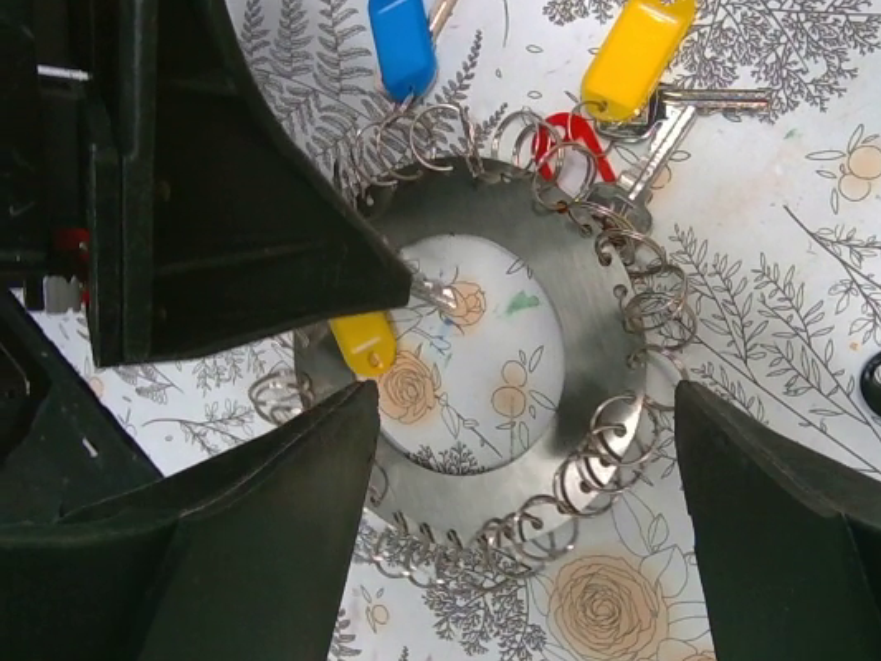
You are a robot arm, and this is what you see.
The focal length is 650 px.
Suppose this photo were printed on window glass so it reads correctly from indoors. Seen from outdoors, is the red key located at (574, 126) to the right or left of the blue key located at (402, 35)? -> left
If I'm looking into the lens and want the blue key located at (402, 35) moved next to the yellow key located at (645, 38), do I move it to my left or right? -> left
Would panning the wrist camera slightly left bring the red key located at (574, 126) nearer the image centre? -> no
